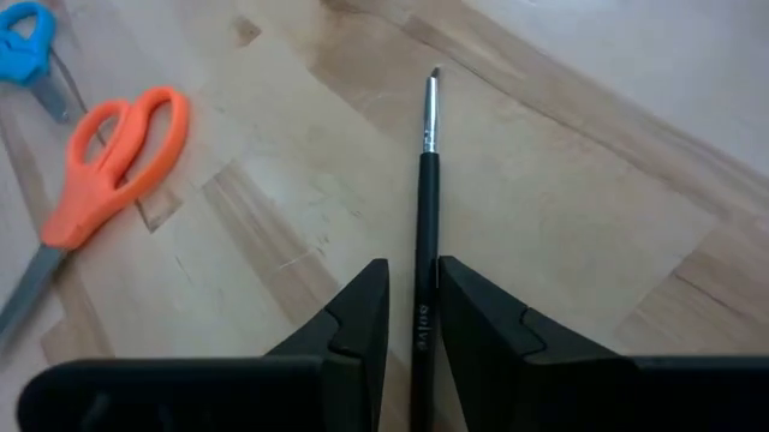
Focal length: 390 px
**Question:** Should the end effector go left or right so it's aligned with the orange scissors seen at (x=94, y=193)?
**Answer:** left

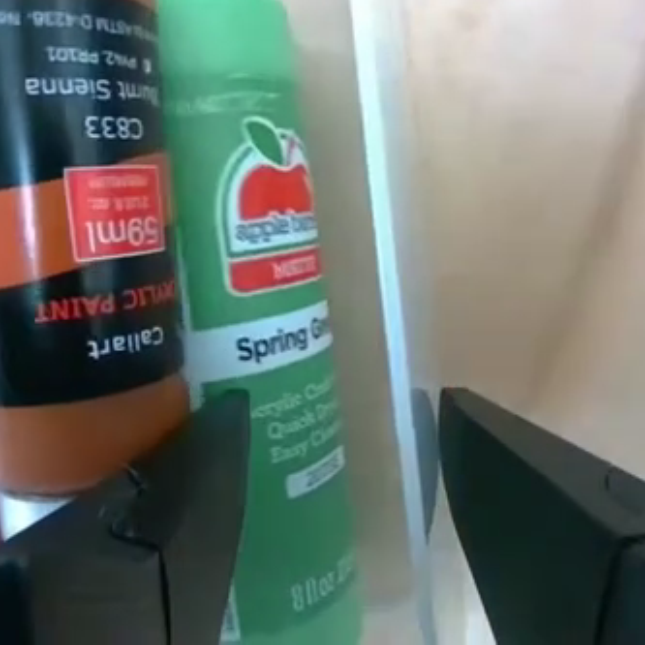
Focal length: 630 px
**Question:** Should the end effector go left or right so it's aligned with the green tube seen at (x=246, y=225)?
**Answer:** left

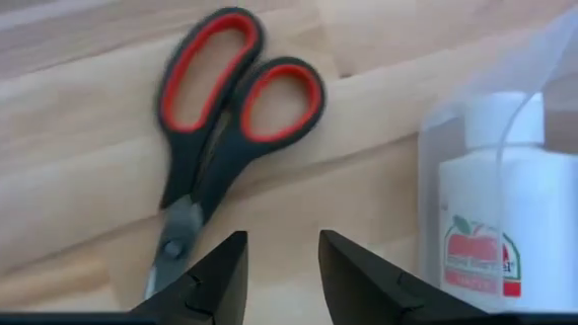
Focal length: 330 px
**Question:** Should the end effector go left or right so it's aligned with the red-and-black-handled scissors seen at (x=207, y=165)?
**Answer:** left

